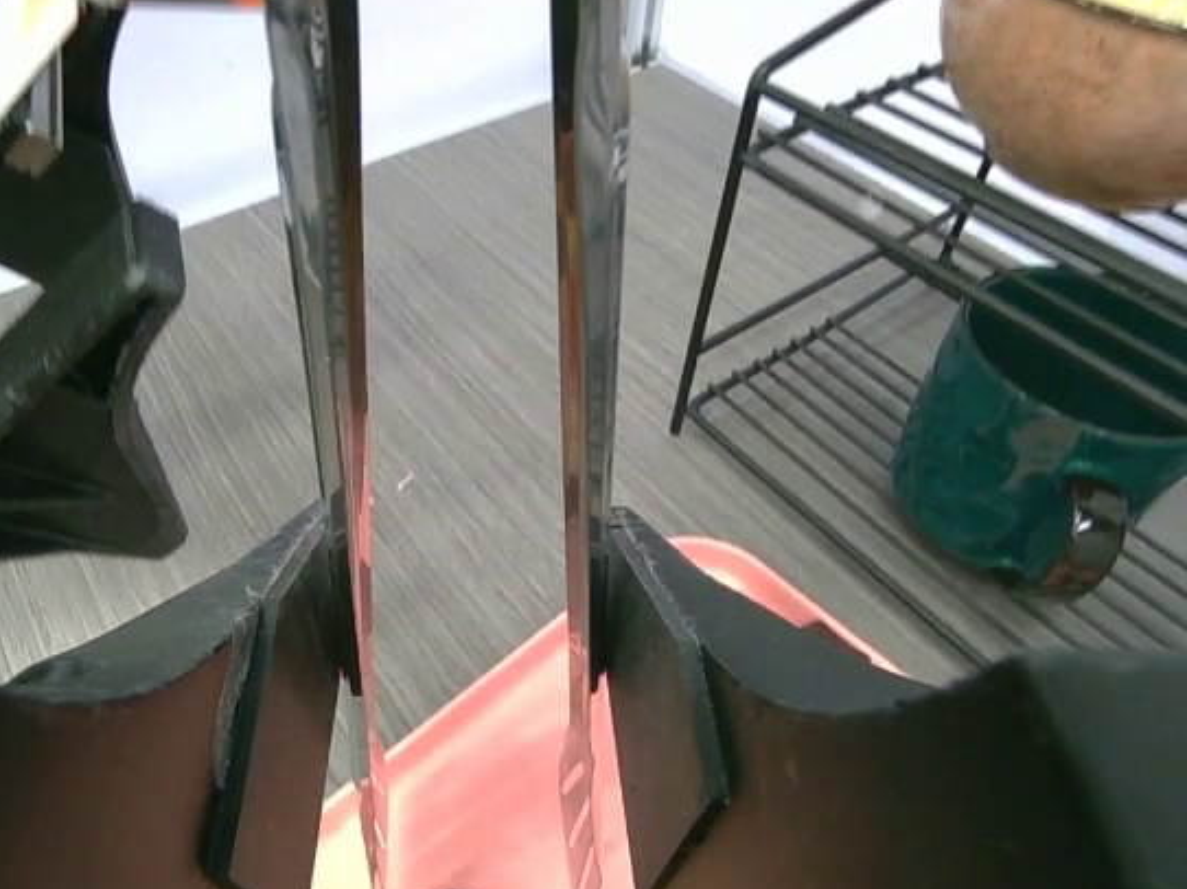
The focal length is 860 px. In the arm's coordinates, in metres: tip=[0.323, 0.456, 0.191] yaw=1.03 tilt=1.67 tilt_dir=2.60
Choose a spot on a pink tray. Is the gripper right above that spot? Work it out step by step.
Pink tray: at (474, 776)
Going straight down, the gripper lands at: (480, 867)
Offset right in the image ≈ -0.003 m
Offset up in the image ≈ 0.028 m
Image right, in the arm's axes = (cos(yaw), sin(yaw)) = (cos(1.03), sin(1.03)) = (0.515, 0.857)
Image up, in the arm's axes = (-sin(yaw), cos(yaw)) = (-0.857, 0.515)
Move = offset right · image right + offset up · image up = -0.003 · (0.515, 0.857) + 0.028 · (-0.857, 0.515) = (-0.026, 0.012) m
Goal = tip + move = (0.323, 0.456) + (-0.026, 0.012) = (0.297, 0.468) m
Length of the move = √((-0.026)² + 0.012²) = 0.029 m
Lined up (within 0.02 m)? 0.029 ≥ 0.02, so no
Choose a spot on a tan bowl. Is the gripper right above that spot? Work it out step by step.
Tan bowl: at (1063, 31)
Going straight down, the gripper lands at: (480, 867)
Offset right in the image ≈ 0.150 m
Offset up in the image ≈ 0.133 m
Image right, in the arm's axes = (cos(yaw), sin(yaw)) = (cos(1.03), sin(1.03)) = (0.515, 0.857)
Image up, in the arm's axes = (-sin(yaw), cos(yaw)) = (-0.857, 0.515)
Move = offset right · image right + offset up · image up = 0.150 · (0.515, 0.857) + 0.133 · (-0.857, 0.515) = (-0.037, 0.197) m
Goal = tip + move = (0.323, 0.456) + (-0.037, 0.197) = (0.286, 0.653) m
Length of the move = √((-0.037)² + 0.197²) = 0.200 m
Lined up (within 0.02 m)? 0.200 ≥ 0.02, so no
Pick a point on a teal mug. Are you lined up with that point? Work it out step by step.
Teal mug: at (1034, 460)
Going straight down, the gripper lands at: (480, 867)
Offset right in the image ≈ 0.180 m
Offset up in the image ≈ 0.096 m
Image right, in the arm's axes = (cos(yaw), sin(yaw)) = (cos(1.03), sin(1.03)) = (0.515, 0.857)
Image up, in the arm's axes = (-sin(yaw), cos(yaw)) = (-0.857, 0.515)
Move = offset right · image right + offset up · image up = 0.180 · (0.515, 0.857) + 0.096 · (-0.857, 0.515) = (0.010, 0.204) m
Goal = tip + move = (0.323, 0.456) + (0.010, 0.204) = (0.333, 0.660) m
Length of the move = √(0.010² + 0.204²) = 0.204 m
Lined up (within 0.02 m)? 0.204 ≥ 0.02, so no
